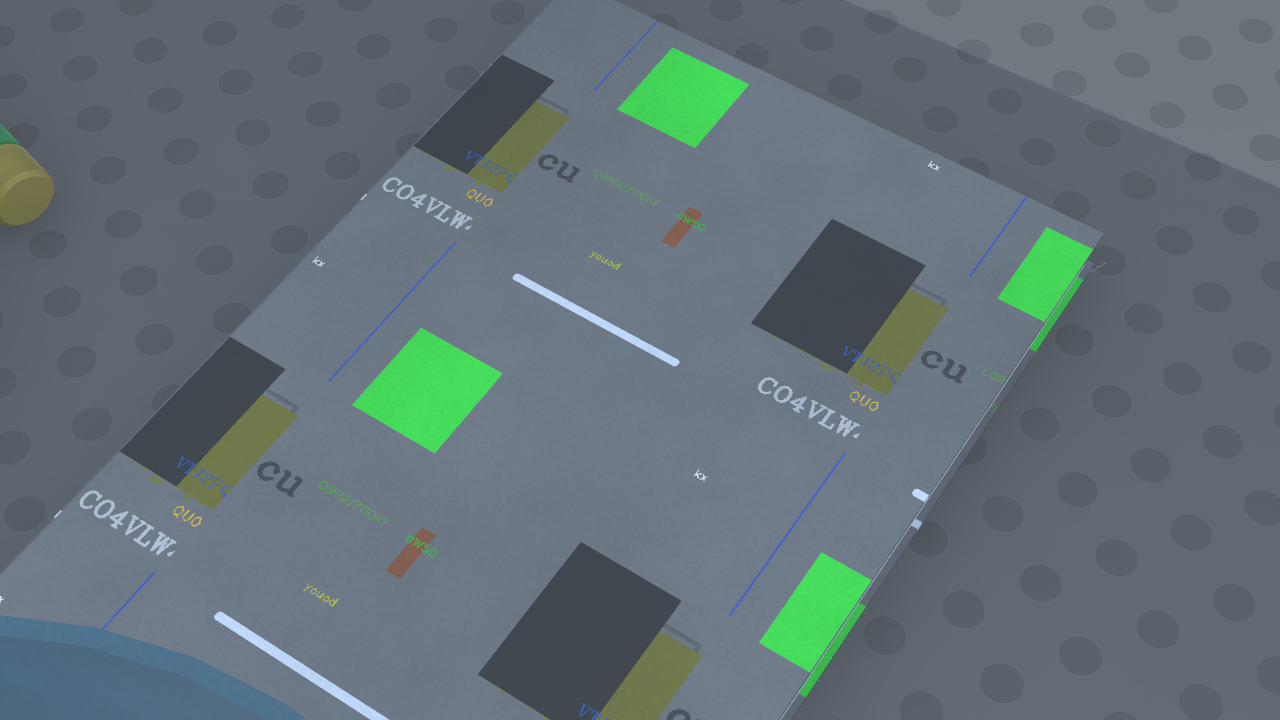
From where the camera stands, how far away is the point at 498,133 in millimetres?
428

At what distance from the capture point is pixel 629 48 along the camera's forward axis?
0.44 m

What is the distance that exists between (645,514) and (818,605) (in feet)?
0.12

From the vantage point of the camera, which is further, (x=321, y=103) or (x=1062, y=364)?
(x=321, y=103)

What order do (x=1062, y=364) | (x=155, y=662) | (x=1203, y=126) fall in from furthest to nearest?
(x=1203, y=126) → (x=1062, y=364) → (x=155, y=662)

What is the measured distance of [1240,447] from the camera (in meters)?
0.40

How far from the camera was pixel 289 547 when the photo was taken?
0.37 meters

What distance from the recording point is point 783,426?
0.39m

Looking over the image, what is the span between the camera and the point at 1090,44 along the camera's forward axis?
1.512ft

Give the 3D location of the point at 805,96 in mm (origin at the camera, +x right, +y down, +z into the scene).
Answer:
(37, -59, 435)

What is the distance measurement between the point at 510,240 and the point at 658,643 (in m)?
0.10

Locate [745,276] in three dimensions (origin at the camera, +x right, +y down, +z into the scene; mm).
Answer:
(22, -17, 406)

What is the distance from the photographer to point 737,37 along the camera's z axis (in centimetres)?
46.1

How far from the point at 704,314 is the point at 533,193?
4.8 centimetres

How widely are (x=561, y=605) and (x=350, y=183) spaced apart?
0.12 m

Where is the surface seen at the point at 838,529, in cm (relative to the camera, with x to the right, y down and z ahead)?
(3.8, 3.2, 37.1)

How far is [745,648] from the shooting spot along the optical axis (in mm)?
357

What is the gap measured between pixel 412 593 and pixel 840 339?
0.334 ft

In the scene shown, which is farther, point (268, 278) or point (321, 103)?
point (321, 103)

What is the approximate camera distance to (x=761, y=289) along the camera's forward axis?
404mm

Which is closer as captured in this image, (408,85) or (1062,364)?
(1062,364)

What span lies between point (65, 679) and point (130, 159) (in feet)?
0.63

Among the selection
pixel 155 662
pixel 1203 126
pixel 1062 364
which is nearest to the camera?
pixel 155 662
